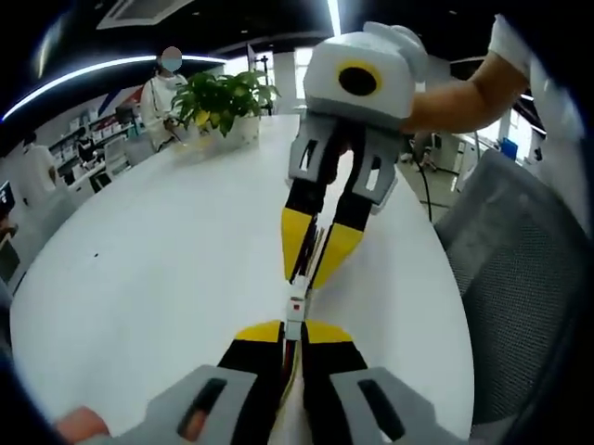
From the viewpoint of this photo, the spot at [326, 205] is 32.4 centimeters away.
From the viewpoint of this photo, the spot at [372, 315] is 16.8 centimeters away.
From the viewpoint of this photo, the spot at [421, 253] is 22.5 centimeters away.
